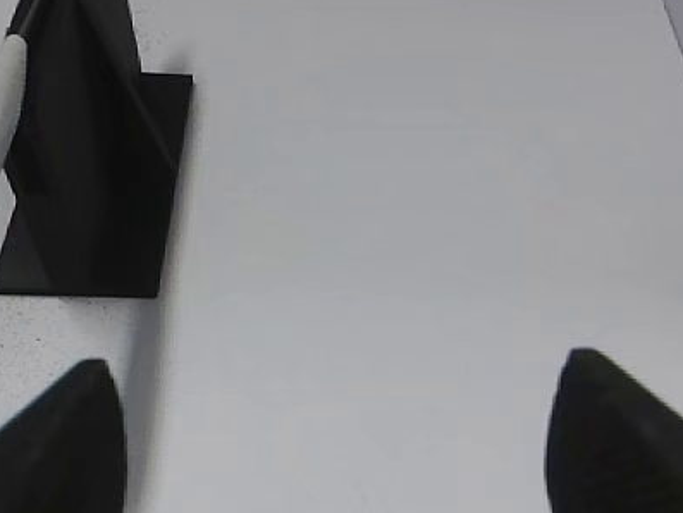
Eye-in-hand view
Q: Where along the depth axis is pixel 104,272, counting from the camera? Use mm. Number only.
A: 407
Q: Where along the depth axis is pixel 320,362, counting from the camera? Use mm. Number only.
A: 388
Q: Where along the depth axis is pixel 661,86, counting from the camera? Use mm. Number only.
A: 508
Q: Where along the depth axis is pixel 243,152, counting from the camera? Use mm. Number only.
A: 464
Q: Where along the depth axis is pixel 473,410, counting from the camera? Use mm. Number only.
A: 376
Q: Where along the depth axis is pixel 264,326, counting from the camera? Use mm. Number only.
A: 398
